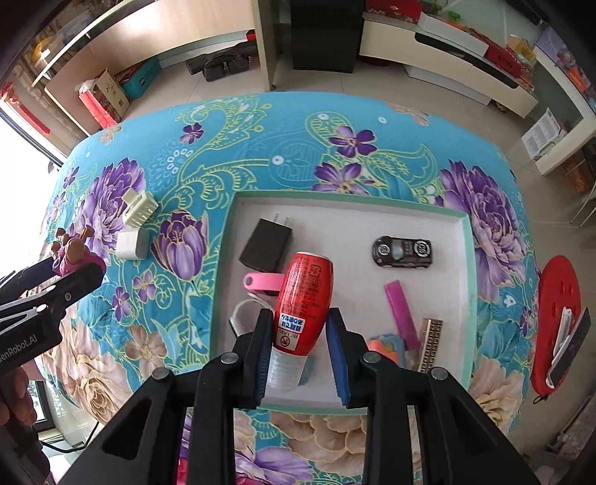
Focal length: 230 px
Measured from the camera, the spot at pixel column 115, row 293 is 24.7 cm away.
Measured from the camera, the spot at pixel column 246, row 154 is 28.3 cm away.
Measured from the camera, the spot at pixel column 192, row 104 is 31.9 cm away.
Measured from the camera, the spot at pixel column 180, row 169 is 28.4 cm away.
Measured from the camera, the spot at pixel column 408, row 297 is 23.4 cm away.
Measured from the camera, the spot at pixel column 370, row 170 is 27.2 cm away.
